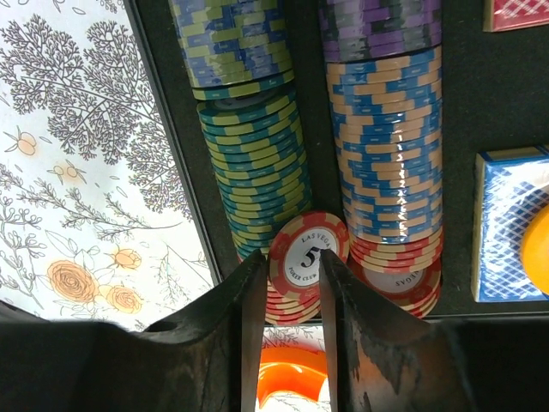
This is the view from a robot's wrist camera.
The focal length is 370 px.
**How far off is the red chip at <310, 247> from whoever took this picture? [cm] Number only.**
14.7

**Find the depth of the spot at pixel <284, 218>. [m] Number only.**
0.147

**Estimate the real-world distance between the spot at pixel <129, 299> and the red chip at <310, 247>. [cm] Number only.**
18.8

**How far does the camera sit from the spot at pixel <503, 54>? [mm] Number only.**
118

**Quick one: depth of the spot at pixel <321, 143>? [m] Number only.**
0.144

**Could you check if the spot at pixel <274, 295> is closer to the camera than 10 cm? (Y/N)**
N

